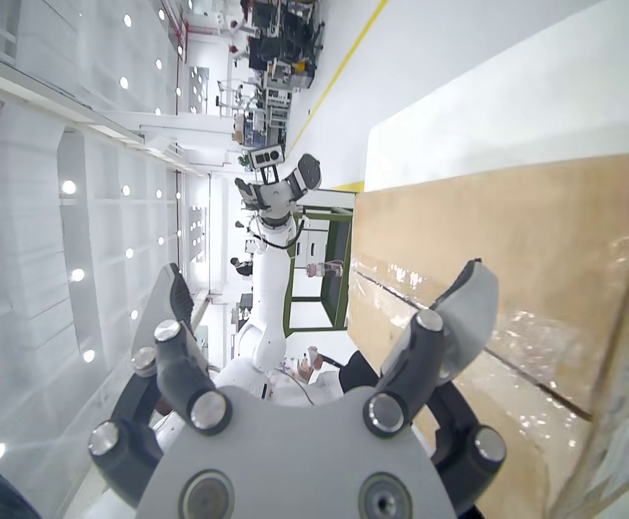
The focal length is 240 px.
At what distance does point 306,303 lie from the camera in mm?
1667

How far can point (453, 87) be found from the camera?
369 mm

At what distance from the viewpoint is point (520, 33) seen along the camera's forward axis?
81.3cm

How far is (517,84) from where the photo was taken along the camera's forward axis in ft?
0.871

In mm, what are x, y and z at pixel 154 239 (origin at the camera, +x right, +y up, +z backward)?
(-4000, 217, -6059)

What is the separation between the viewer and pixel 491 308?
73mm

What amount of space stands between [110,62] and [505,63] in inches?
247.57

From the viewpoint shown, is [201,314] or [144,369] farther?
[201,314]

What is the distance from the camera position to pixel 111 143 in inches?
178.83

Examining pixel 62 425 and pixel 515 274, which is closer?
pixel 515 274

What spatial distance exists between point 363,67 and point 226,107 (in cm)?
488.9

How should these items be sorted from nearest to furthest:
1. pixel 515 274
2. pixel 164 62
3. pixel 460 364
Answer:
pixel 460 364 < pixel 515 274 < pixel 164 62

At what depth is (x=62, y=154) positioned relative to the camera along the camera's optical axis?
143.92 inches

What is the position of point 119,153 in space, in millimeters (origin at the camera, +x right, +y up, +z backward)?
(-3991, 2017, -4809)

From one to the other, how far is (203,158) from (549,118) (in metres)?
7.617

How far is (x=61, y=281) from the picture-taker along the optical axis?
12.344ft

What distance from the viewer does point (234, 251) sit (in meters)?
6.956

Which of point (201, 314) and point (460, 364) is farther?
point (201, 314)

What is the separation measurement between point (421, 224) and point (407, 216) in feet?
0.082

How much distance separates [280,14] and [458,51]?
3.592 m

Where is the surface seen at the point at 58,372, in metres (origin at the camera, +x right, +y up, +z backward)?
(-4.224, -2.138, -3.626)

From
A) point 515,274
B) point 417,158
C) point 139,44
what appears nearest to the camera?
point 515,274
